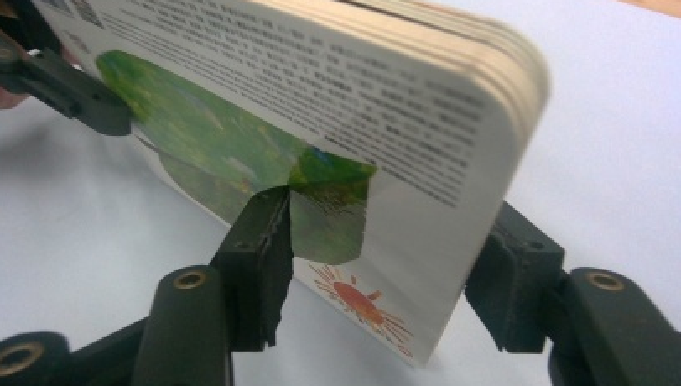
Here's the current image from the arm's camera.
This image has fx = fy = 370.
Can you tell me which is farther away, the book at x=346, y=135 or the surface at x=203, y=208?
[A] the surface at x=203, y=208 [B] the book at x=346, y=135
[A]
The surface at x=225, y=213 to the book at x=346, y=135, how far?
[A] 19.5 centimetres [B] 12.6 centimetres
[B]
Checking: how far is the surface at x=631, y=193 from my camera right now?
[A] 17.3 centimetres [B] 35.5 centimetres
[A]
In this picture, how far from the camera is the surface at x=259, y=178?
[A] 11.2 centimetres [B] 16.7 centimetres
[A]
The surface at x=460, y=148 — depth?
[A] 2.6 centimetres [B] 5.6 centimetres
[B]
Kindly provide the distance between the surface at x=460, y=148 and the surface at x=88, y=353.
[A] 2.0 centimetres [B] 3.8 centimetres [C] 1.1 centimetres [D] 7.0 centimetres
[D]
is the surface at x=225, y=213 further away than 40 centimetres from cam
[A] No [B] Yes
[A]
